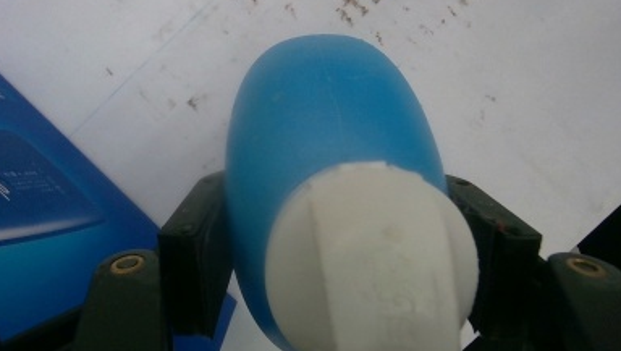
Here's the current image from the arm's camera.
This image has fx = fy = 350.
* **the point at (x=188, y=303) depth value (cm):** 7.2
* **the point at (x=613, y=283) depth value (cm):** 6.4
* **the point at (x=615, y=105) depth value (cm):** 25.4
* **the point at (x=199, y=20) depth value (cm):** 22.6
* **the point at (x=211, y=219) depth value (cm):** 7.7
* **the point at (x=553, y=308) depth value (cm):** 6.5
